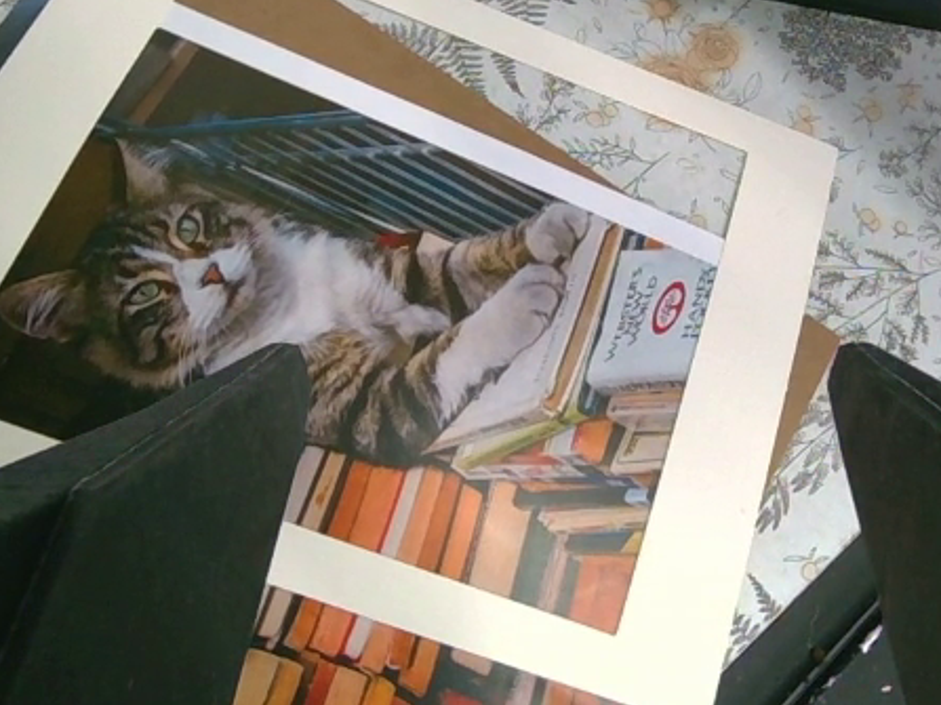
the cat seen at x=207, y=280 lateral displacement from the gripper axis (mm): left: 171
jaw tips to the cat seen at x=207, y=280 forward along the gripper's pointing direction (mm): 167
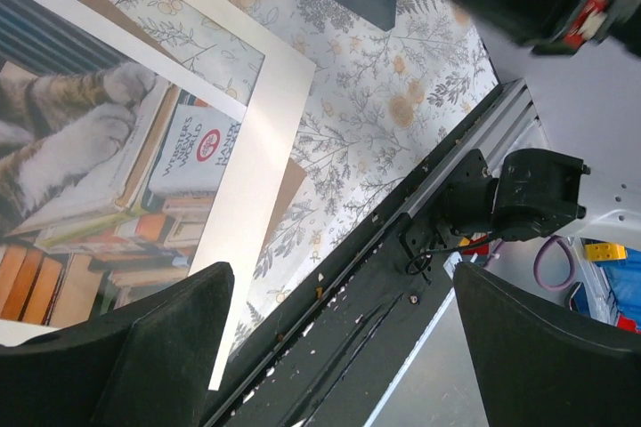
the floral cloth seen at x=402, y=80 lateral displacement from the gripper axis (mm): right: 64
jaw tips to the cat seen at x=56, y=119 forward along the gripper's pointing direction (mm): 122
